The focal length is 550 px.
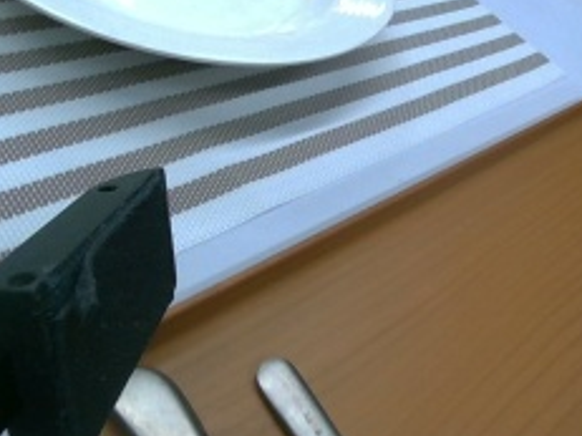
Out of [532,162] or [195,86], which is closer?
[195,86]

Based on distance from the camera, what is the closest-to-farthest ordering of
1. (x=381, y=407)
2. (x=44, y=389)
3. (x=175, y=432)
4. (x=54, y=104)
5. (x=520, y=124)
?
(x=44, y=389) < (x=175, y=432) < (x=381, y=407) < (x=54, y=104) < (x=520, y=124)

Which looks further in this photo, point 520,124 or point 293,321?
point 520,124

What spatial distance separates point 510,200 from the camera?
0.827 ft

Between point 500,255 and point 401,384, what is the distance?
0.265 feet

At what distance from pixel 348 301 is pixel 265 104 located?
10.5cm

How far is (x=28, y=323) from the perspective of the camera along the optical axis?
0.065m

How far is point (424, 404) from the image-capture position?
18.0cm

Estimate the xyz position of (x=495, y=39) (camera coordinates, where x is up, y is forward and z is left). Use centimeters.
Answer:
(12.2, 35.4, -14.0)

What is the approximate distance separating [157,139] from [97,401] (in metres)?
0.160

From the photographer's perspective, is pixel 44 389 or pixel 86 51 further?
pixel 86 51

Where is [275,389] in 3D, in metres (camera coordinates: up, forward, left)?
(-0.051, 0.168, 0.004)

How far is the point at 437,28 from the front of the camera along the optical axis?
13.44 inches

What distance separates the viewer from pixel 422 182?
228 mm

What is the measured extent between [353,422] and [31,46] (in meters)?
0.199

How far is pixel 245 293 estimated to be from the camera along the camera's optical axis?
0.184 m

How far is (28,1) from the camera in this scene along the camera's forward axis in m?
0.201

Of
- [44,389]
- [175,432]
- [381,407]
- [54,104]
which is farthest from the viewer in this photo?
[54,104]

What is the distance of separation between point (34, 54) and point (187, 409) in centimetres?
16.5

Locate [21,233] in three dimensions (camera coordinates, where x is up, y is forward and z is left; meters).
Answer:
(-0.005, 0.186, 0.086)

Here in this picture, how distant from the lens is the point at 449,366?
19.1 centimetres

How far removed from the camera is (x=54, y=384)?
0.225 feet

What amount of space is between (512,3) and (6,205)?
0.374 m
